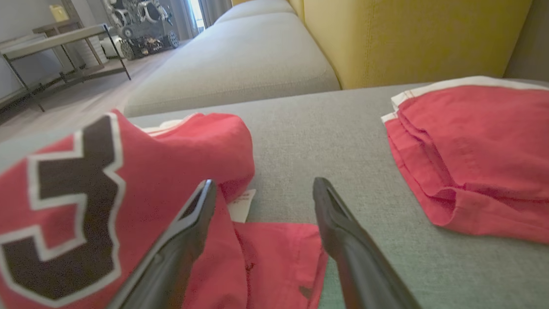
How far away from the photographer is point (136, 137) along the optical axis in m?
0.103

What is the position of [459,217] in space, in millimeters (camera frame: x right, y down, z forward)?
(114, 39, 151)

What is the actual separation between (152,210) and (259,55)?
62.3 cm

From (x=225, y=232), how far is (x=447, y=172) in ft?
0.537

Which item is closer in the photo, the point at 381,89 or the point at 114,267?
the point at 114,267

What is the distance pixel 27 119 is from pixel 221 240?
243.2cm

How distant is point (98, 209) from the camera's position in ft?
0.282

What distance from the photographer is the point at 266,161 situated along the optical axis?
9.25 inches

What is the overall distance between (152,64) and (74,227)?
2.908m

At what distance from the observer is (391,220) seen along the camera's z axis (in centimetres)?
16.8

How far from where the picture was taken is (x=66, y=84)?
214.7cm

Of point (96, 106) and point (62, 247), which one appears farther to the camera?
point (96, 106)

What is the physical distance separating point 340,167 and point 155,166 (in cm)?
15.7

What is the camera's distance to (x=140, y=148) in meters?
0.102

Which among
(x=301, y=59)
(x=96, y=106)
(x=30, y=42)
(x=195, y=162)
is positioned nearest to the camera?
(x=195, y=162)

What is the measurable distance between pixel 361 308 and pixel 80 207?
0.096 metres

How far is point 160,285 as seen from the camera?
2.37 inches

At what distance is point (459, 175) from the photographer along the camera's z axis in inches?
6.72

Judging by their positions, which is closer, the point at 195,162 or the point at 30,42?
the point at 195,162

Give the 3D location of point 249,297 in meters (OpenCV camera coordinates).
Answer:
(-0.014, 0.082, 0.132)

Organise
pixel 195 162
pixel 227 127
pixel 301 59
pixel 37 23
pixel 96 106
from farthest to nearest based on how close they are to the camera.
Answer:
pixel 37 23, pixel 96 106, pixel 301 59, pixel 227 127, pixel 195 162

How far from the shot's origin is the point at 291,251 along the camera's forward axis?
0.503 ft

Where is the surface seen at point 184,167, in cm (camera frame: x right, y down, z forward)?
(-4.7, 0.7, 12.4)
